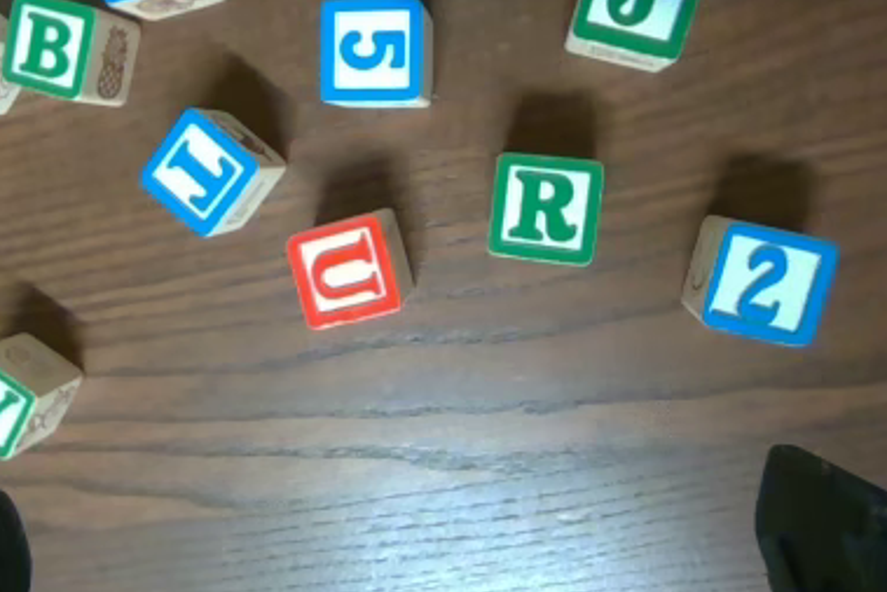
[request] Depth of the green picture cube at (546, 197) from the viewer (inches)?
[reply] 8.5 in.
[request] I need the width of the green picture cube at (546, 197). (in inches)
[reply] 1.2 in.
